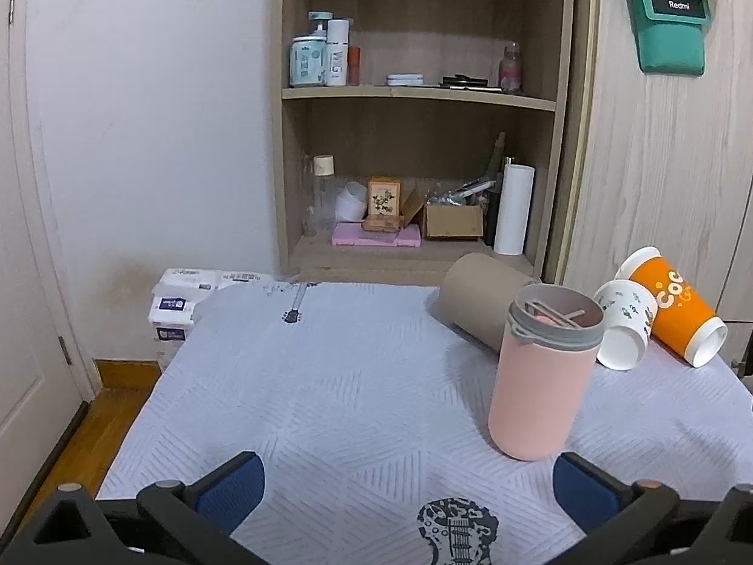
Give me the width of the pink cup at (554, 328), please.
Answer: 6.0 cm
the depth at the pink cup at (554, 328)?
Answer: Somewhere near 24.8 cm.
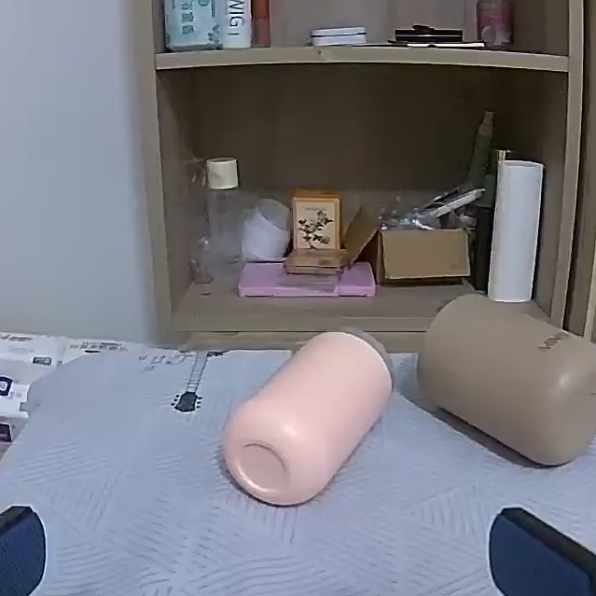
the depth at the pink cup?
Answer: Somewhere near 34.0 cm.
